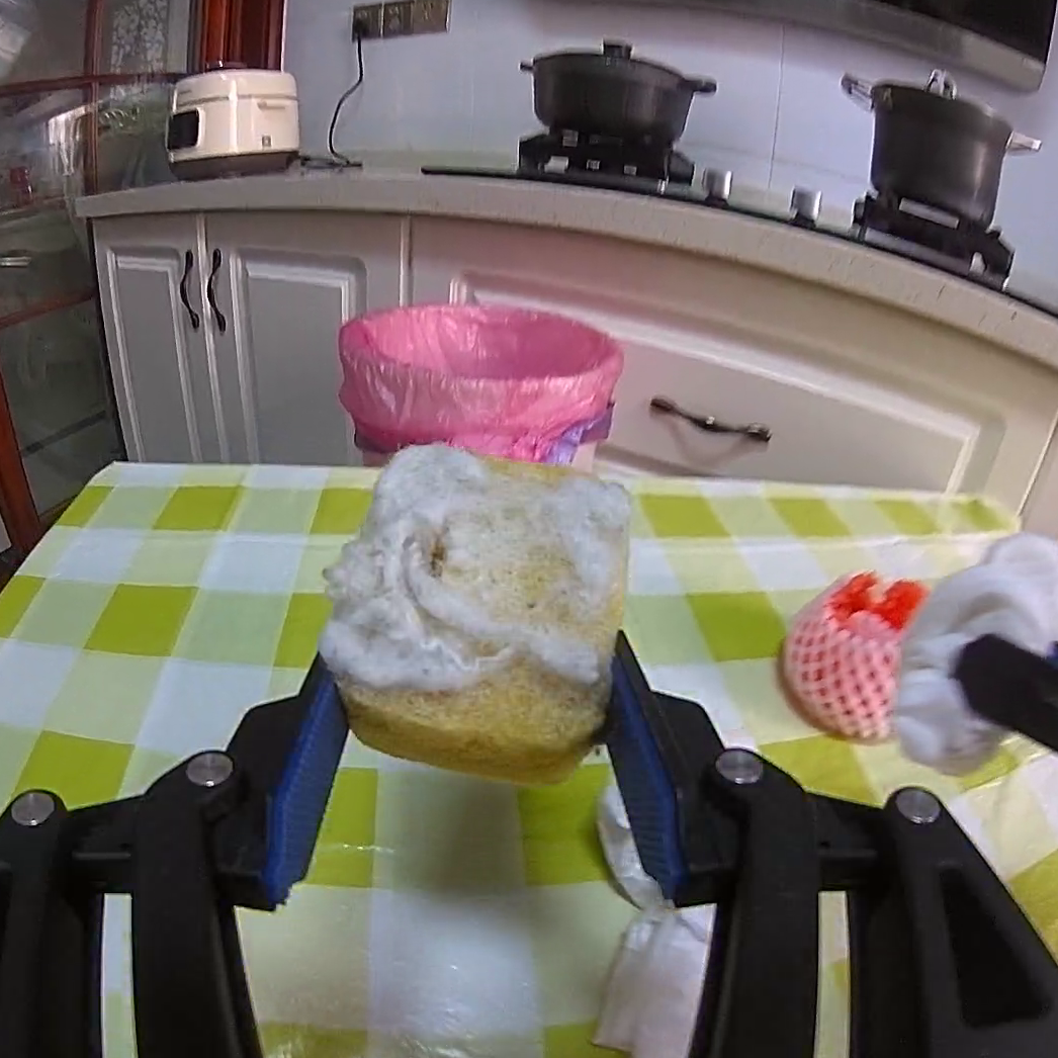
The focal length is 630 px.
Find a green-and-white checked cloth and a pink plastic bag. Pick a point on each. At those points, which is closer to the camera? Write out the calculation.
Green-and-white checked cloth: at (425, 983), depth ≈ 16.3 cm
Pink plastic bag: at (520, 399), depth ≈ 44.0 cm
Compare the depths: 16.3 < 44.0
Closer to the camera: green-and-white checked cloth
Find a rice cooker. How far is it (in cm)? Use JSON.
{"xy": [234, 120], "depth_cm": 98.4}
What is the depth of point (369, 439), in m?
0.500
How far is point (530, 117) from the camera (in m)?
1.066
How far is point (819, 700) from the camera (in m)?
0.257
